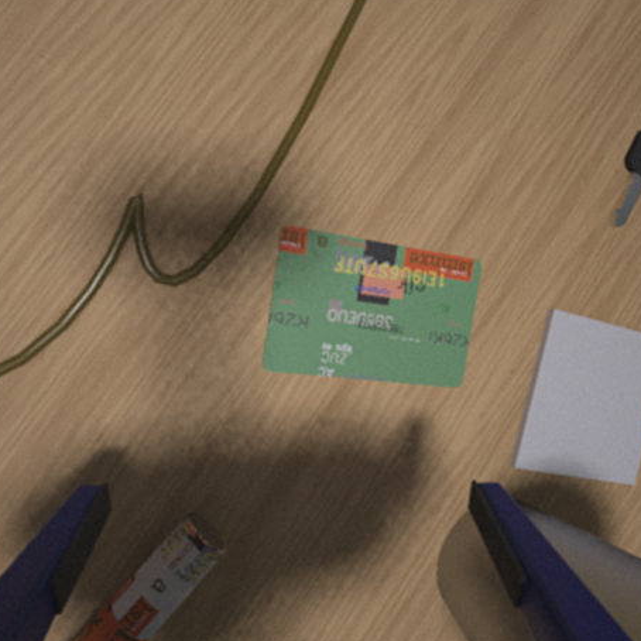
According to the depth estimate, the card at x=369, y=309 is 7.6 inches from the camera.
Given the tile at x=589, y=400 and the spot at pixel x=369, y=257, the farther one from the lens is the tile at x=589, y=400.
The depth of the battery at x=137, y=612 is 6.3 inches.
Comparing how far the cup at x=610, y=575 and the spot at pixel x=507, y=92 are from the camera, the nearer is the cup at x=610, y=575.
